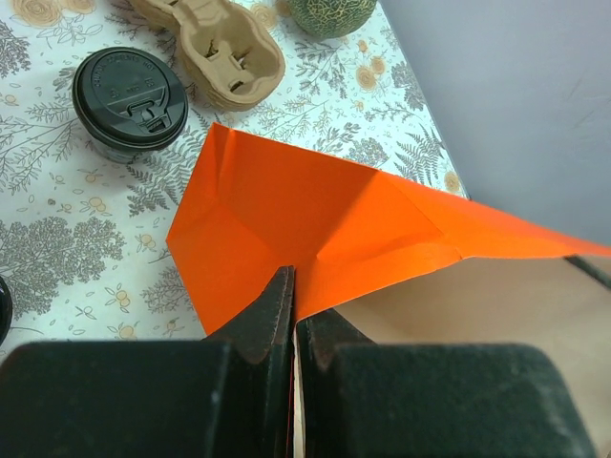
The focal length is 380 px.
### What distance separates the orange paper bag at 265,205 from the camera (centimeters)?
Approximately 17.6 cm.

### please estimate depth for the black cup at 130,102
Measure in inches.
Approximately 11.8 in.

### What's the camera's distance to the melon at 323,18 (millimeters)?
Approximately 469 mm.

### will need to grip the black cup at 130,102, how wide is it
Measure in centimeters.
Approximately 8.5 cm.

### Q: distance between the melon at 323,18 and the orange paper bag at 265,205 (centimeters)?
Approximately 39.3 cm.

